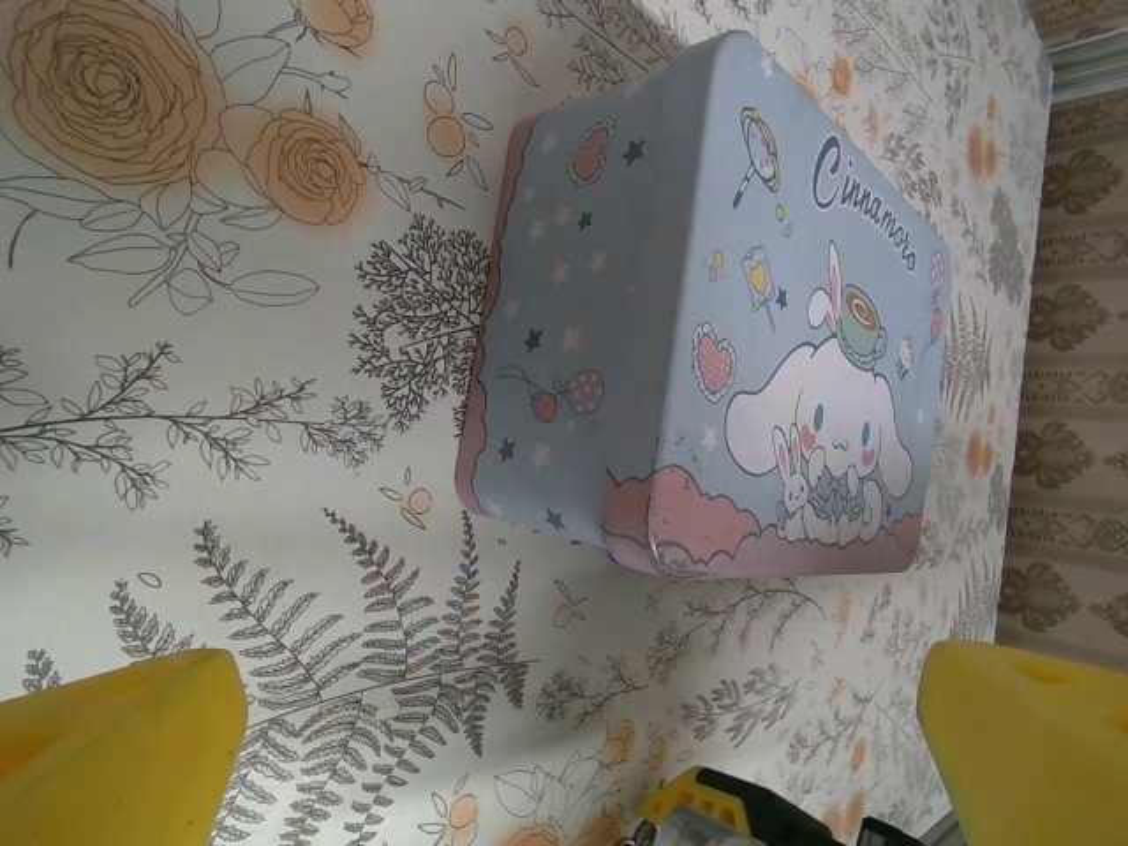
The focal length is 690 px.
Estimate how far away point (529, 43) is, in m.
0.210
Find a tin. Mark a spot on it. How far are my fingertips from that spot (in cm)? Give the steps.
Where the fingertips would meet: at (583, 675), depth ≈ 9.4 cm
Tin: at (705, 319), depth ≈ 15.5 cm
Ahead = object depth - fingertip depth = 15.5 - 9.4 = 6.1 cm
Right of the fingertips ≈ 2.9 cm
Down from the fingertips ≈ -5.8 cm
Straight-line distance = √(ahead² + right² + down²) = √(6.1² + 2.9² + (-5.8)²) = 8.9 cm
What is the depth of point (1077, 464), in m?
0.665
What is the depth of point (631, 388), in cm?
15.6
